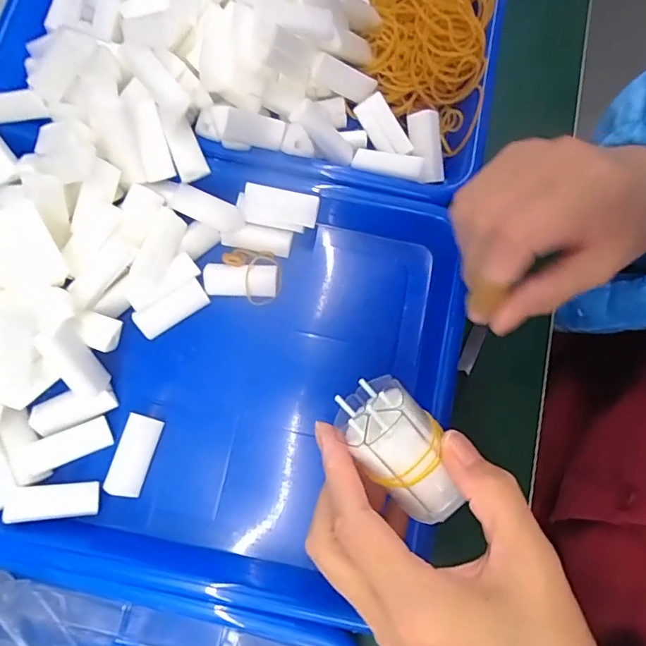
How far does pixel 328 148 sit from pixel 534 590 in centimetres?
25.9

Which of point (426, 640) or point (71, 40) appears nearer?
point (426, 640)

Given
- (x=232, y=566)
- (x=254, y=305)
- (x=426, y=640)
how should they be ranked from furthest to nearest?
(x=254, y=305) > (x=232, y=566) > (x=426, y=640)

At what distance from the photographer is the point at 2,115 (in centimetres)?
30.0

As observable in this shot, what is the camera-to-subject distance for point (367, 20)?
33.7cm

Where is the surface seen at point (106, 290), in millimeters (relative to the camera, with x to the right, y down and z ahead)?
(-129, -19, 290)

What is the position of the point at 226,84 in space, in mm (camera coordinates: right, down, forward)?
(-56, -139, 283)

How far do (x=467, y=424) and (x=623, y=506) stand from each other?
96mm

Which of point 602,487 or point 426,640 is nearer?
point 426,640

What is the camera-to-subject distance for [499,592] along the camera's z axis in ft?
0.601

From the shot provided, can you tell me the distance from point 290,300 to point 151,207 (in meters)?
0.103

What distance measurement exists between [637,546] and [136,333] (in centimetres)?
28.4

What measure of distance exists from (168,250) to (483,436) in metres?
0.227

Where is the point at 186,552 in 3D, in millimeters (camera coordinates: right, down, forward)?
(-78, 131, 279)

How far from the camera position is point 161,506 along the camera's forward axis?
11.38 inches

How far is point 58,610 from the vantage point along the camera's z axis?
259 millimetres

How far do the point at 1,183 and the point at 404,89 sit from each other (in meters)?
0.265

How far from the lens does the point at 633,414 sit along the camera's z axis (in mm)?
253

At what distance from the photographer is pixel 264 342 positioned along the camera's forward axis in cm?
31.8

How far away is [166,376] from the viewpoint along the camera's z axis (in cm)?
30.6

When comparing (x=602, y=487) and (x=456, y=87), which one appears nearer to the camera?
(x=602, y=487)

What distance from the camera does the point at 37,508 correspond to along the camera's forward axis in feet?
0.878

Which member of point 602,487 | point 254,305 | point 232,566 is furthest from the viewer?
point 254,305
